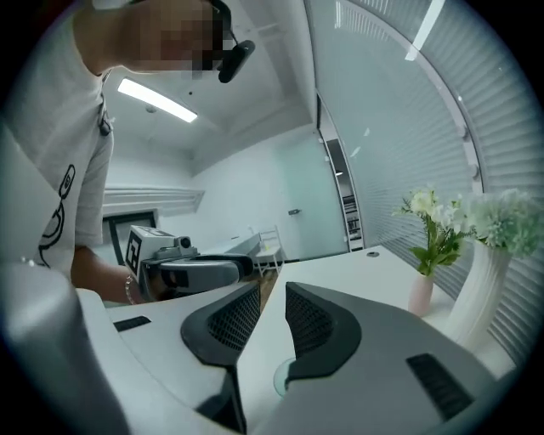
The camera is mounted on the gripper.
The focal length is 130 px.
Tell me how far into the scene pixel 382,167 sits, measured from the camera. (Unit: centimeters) 56.2
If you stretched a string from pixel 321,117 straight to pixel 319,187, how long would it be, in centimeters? 112.7
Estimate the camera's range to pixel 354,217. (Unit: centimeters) 227.6
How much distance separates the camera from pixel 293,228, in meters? 2.321
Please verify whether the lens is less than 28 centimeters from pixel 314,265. No.
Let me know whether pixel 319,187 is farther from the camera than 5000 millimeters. No.
